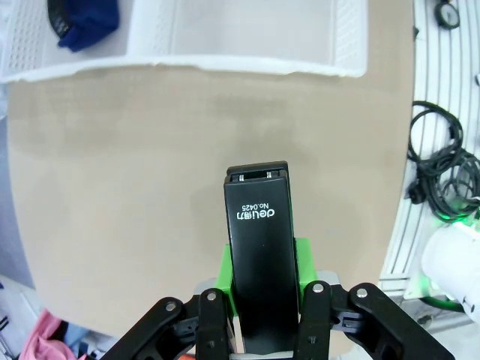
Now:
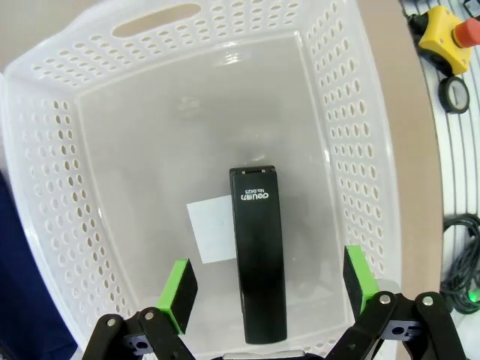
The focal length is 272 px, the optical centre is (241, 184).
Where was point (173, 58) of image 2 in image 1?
out of view
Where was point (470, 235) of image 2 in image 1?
[450, 136]
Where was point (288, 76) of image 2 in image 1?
out of view
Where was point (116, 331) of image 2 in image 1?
on the gripper
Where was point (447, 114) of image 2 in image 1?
[439, 26]
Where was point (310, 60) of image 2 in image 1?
out of view
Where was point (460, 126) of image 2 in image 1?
[450, 41]
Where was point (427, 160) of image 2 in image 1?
out of view
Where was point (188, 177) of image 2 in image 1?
out of view
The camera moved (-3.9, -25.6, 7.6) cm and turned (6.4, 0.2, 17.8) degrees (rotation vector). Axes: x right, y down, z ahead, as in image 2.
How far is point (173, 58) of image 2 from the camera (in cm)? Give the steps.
Match in image 1: out of view, so can't triangulate
Depth ≈ 18.1 cm
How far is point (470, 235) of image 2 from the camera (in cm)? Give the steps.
Match in image 1: (450, 136)
Lens distortion: too large to triangulate
Depth ≈ 34.7 cm
